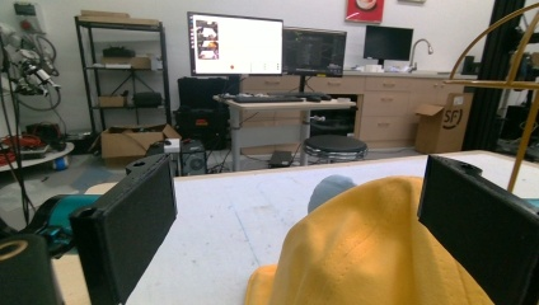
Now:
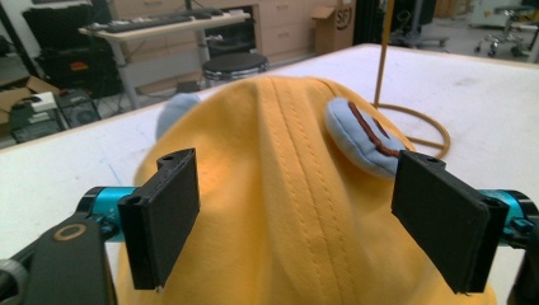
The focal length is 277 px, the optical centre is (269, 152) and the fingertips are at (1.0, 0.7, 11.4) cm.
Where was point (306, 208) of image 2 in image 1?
[457, 294]
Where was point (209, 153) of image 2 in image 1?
[359, 226]
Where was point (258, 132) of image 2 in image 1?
[411, 221]
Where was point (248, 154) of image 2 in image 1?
[395, 236]
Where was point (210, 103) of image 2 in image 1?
[366, 188]
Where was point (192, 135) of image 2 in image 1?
[346, 209]
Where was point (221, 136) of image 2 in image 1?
[371, 216]
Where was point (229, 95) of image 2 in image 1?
[384, 186]
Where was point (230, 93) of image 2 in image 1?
[385, 184]
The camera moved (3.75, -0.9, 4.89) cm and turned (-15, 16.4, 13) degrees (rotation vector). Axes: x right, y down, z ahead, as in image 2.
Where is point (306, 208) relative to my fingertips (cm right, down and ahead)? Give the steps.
In image 1: (457, 294)
Lens distortion: small
With the camera's turn undone = (457, 294) rotated by (15, -16.4, -13) degrees = (363, 172)
Parallax in x = 363 − 306 = 57 px
Pixels from centre = 363 − 269 = 94 px
Depth = (focal length × move right − pixels from centre × move ahead) ÷ parallax = (277 × 3.75 − 94 × 4.89) ÷ 57 = (1038.75 − 459.66) ÷ 57 = 579.09 ÷ 57 = 10.2 cm
Right of the camera = (x − centre x) × depth ÷ focal length = (306 − 269) × 10.2 ÷ 277 = 1.4 cm
Down from the camera = (y − centre y) × depth ÷ focal length = (208 − 152) × 10.2 ÷ 277 = 2.1 cm
Offset = (right, down, depth) − fingertips = (1.4, 2.1, 10.2) − (1.0, 0.7, 11.4) = (0.4, 1.4, -1.2) cm
Between the fingers? yes
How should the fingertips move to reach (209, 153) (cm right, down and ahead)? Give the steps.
In image 1: (359, 226)
Lens distortion: small
With the camera's turn undone = (359, 226) rotated by (15, -16.4, -13) degrees = (281, 138)
Parallax in x = 281 − 209 = 72 px
Pixels from centre = 281 − 269 = 12 px
Depth = (focal length × move right − pixels from centre × move ahead) ÷ parallax = (277 × 3.75 − 12 × 4.89) ÷ 72 = (1038.75 − 58.68) ÷ 72 = 980.07 ÷ 72 = 13.6 cm
Right of the camera = (x − centre x) × depth ÷ focal length = (209 − 269) × 13.6 ÷ 277 = -2.9 cm
Down from the camera = (y − centre y) × depth ÷ focal length = (153 − 152) × 13.6 ÷ 277 = 0.0 cm
Offset = (right, down, depth) − fingertips = (-2.9, 0.0, 13.6) − (1.0, 0.7, 11.4) = (-3.9, -0.7, 2.2) cm
Between the fingers? no
